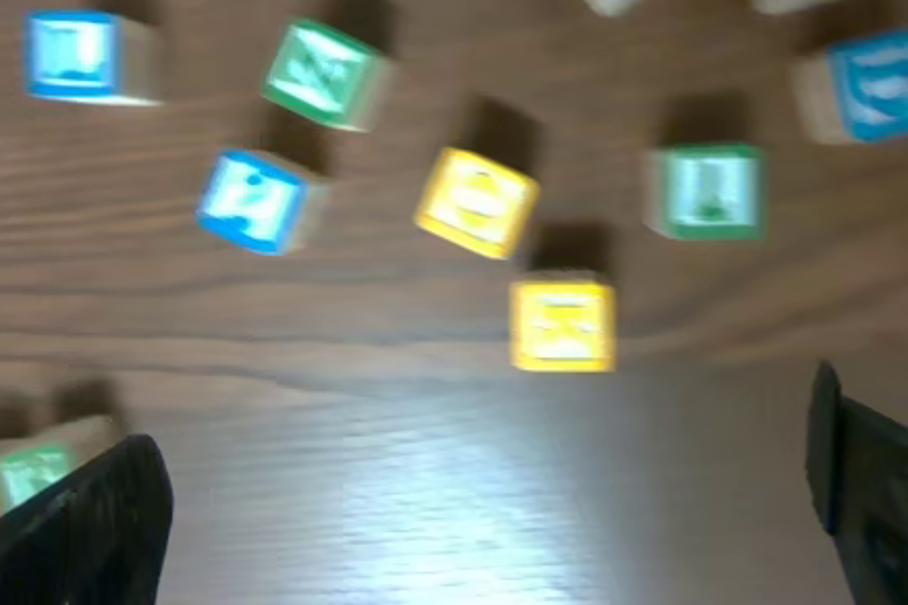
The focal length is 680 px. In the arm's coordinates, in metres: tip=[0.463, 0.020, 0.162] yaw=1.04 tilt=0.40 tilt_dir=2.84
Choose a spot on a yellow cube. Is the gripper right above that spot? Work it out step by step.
Yellow cube: at (562, 306)
Where the gripper would land: (510, 299)
Gap right in the picture ~ 0.018 m
Gap up in the picture ~ 0.003 m
Picture right, in the arm's axes = (cos(yaw), sin(yaw)) = (cos(1.04), sin(1.04)) = (0.506, 0.862)
Picture up, in the arm's axes = (-sin(yaw), cos(yaw)) = (-0.862, 0.506)
Move = gap right * picture right + gap up * picture up = 0.018 * (0.506, 0.862) + 0.003 * (-0.862, 0.506) = (0.007, 0.017) m
New position = tip + move = (0.463, 0.020) + (0.007, 0.017) = (0.470, 0.037) m
Length of the move = sqrt(0.007**2 + 0.017**2) = 0.018 m
Lined up (within 0.02 m)? 0.018 < 0.02, so yes
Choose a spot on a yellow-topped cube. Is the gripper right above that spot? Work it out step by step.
Yellow-topped cube: at (478, 200)
Where the gripper would land: (510, 299)
Gap right in the picture ~ -0.010 m
Gap up in the picture ~ 0.038 m
Picture right, in the arm's axes = (cos(yaw), sin(yaw)) = (cos(1.04), sin(1.04)) = (0.506, 0.862)
Picture up, in the arm's axes = (-sin(yaw), cos(yaw)) = (-0.862, 0.506)
Move = gap right * picture right + gap up * picture up = -0.010 * (0.506, 0.862) + 0.038 * (-0.862, 0.506) = (-0.038, 0.011) m
New position = tip + move = (0.463, 0.020) + (-0.038, 0.011) = (0.425, 0.031) m
Length of the move = sqrt((-0.038)**2 + 0.011**2) = 0.040 m
Lined up (within 0.02 m)? 0.040 >= 0.02, so no
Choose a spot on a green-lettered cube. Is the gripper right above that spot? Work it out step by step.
Green-lettered cube: at (331, 71)
Where the gripper would land: (510, 299)
Gap right in the picture ~ -0.061 m
Gap up in the picture ~ 0.082 m
Picture right, in the arm's axes = (cos(yaw), sin(yaw)) = (cos(1.04), sin(1.04)) = (0.506, 0.862)
Picture up, in the arm's axes = (-sin(yaw), cos(yaw)) = (-0.862, 0.506)
Move = gap right * picture right + gap up * picture up = -0.061 * (0.506, 0.862) + 0.082 * (-0.862, 0.506) = (-0.102, -0.011) m
New position = tip + move = (0.463, 0.020) + (-0.102, -0.011) = (0.361, 0.009) m
Length of the move = sqrt((-0.102)**2 + (-0.011)**2) = 0.103 m
Lined up (within 0.02 m)? 0.103 >= 0.02, so no
